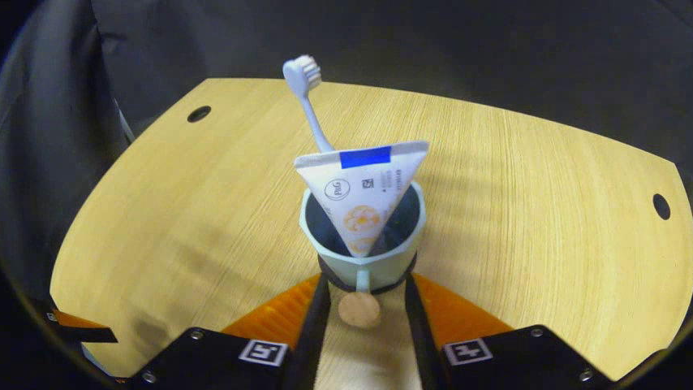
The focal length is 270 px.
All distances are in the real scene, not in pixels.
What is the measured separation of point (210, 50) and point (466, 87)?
45.7 centimetres

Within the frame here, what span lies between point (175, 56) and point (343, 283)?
0.63 meters

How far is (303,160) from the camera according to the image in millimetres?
120

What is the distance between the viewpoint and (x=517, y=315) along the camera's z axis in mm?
156

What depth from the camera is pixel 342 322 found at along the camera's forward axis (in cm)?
18.3

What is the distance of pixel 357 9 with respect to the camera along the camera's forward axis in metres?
0.23

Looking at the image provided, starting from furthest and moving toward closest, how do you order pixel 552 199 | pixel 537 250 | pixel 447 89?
pixel 447 89
pixel 552 199
pixel 537 250

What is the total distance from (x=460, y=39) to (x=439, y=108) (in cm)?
11.0

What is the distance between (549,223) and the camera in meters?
0.20

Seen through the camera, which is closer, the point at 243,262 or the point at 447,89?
the point at 243,262

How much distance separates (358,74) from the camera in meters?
0.34

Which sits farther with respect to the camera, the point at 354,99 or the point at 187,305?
the point at 354,99

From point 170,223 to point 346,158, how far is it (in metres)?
0.26

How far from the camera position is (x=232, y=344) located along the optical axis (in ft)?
0.24

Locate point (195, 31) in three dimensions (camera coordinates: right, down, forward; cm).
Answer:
(-29.4, -33.1, 32.9)

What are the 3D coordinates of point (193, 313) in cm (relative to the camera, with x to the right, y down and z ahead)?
(-14.7, 13.3, 19.3)

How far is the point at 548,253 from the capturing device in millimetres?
178

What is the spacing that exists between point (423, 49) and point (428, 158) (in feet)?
0.50

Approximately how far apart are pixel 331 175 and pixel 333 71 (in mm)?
299

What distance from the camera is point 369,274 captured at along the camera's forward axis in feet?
0.46

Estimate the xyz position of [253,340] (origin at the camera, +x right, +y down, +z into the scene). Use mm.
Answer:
(-36, 63, 80)

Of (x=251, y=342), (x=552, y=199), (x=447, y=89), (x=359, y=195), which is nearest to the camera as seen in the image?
(x=251, y=342)

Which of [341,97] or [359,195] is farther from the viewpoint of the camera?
[341,97]
